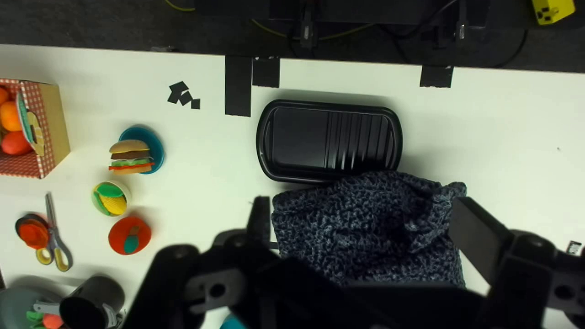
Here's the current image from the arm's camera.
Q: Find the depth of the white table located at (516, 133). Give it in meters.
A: 0.571 m.
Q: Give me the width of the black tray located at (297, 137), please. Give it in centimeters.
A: 14.4 cm.
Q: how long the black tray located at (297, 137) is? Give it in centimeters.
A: 26.3 cm.
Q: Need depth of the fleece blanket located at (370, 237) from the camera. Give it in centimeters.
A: 54.9 cm.
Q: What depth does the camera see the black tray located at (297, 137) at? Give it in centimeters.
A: 62.5 cm.
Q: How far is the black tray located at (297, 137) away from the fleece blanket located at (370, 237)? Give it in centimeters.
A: 22.1 cm.
